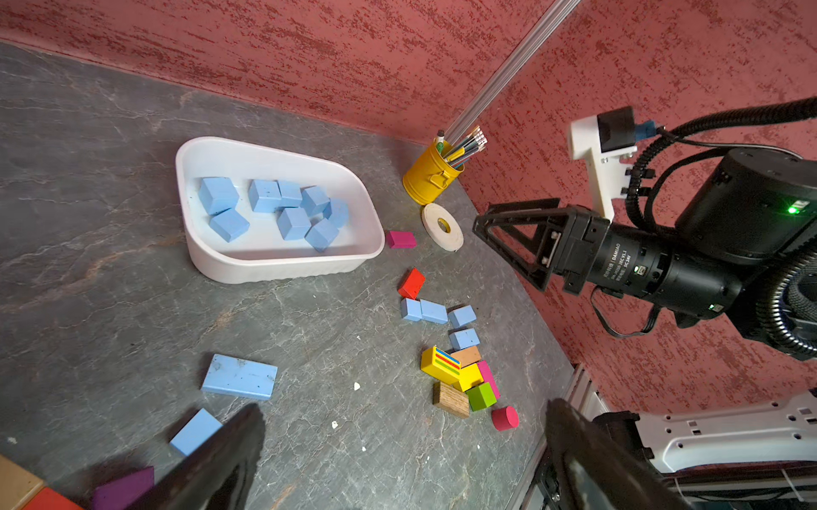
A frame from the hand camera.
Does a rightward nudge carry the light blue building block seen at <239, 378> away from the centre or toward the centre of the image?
Toward the centre
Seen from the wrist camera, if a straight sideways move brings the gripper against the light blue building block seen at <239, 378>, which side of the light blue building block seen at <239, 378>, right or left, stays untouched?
Left
